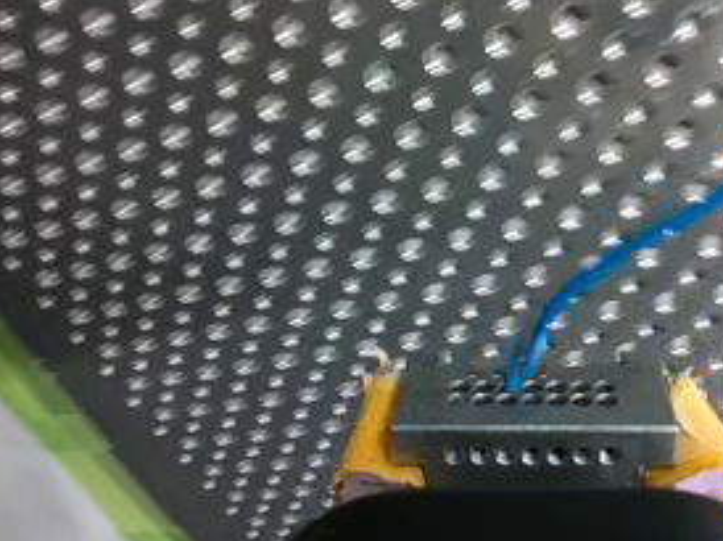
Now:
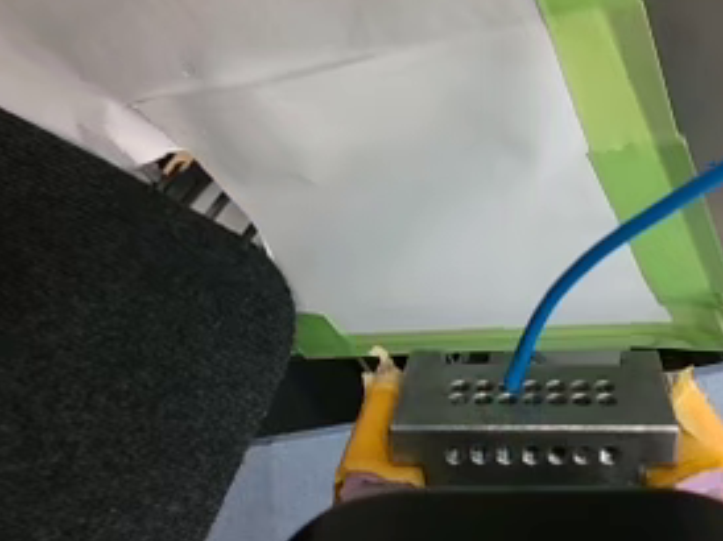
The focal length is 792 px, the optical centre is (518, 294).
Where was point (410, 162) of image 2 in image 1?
out of view
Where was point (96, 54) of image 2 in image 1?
out of view
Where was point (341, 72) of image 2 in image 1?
out of view
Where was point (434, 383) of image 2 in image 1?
on the gripper
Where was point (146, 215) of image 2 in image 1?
out of view
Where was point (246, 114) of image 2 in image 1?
out of view
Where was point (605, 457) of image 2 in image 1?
moved
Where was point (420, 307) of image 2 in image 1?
out of view
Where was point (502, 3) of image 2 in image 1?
[19, 442]
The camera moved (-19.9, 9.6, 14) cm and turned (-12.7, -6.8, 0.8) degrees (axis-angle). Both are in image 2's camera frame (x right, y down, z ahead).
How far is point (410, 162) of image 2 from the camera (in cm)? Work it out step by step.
Same point in image 1: out of view, so can't triangulate
Estimated depth ≈ 39.6 cm
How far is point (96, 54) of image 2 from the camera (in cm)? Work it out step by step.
Same point in image 1: out of view, so can't triangulate
Estimated depth ≈ 42.4 cm
